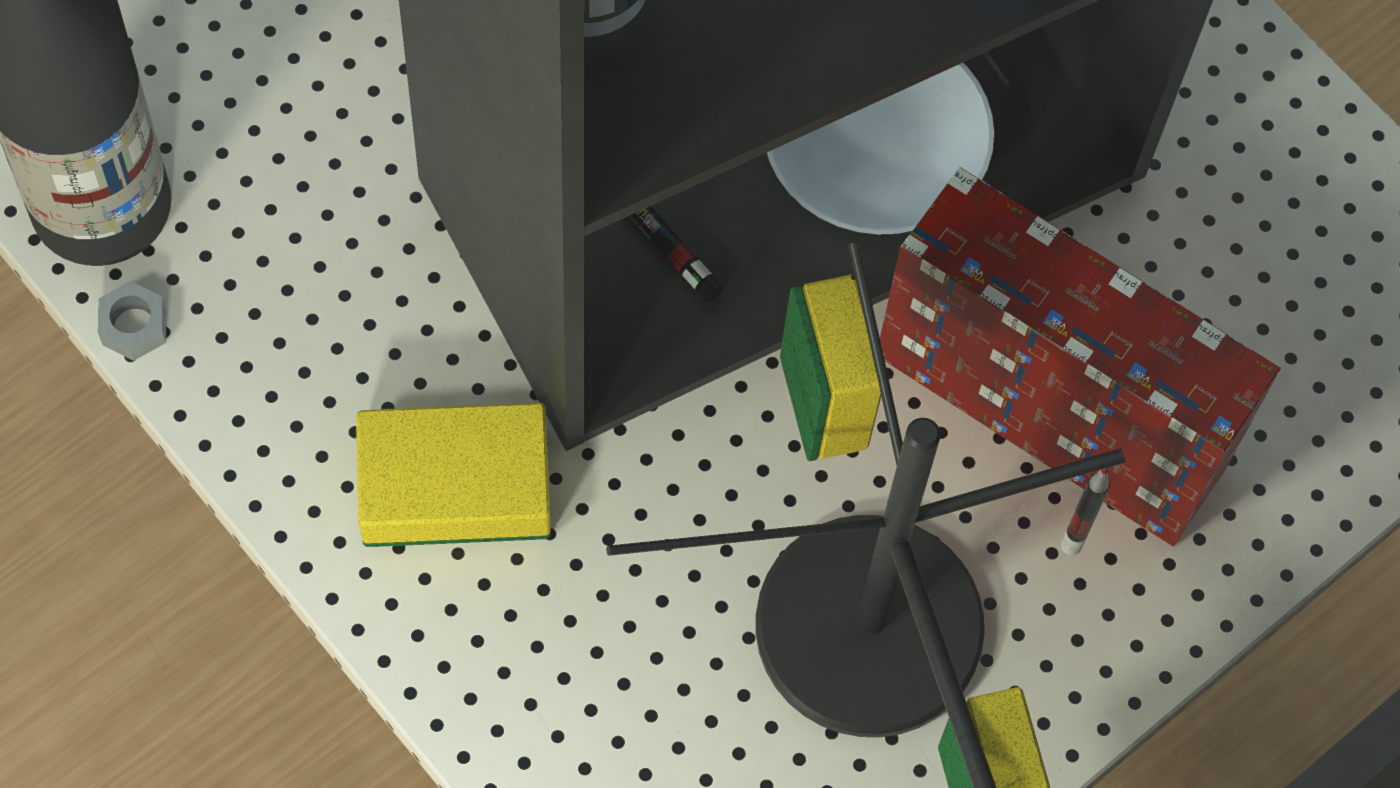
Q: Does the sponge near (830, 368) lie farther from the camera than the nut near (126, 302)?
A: No.
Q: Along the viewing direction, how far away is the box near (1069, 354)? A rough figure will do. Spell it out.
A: One hundred seventy-six centimetres.
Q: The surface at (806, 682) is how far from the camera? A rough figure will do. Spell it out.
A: One hundred eighty-four centimetres.
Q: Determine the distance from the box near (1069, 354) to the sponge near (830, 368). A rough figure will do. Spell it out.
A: Eighteen centimetres.
